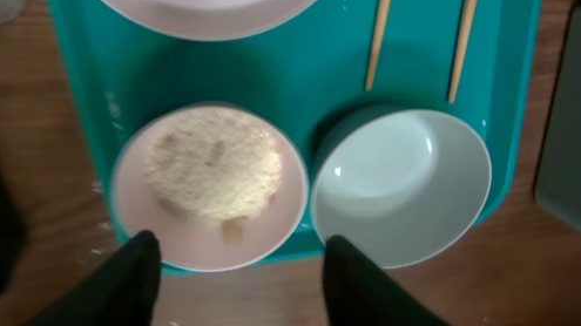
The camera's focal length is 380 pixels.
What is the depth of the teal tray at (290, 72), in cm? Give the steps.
Real size: about 30.7 cm
Opposite edges: (65, 62), (531, 62)
Size in the image = 531 - 65 = 466 px
Distance = focal length * real size / size in the image = 380 * 30.7 / 466 = 25.0 cm
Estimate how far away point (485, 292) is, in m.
0.352
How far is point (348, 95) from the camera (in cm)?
27.0
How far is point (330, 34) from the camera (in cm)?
25.3
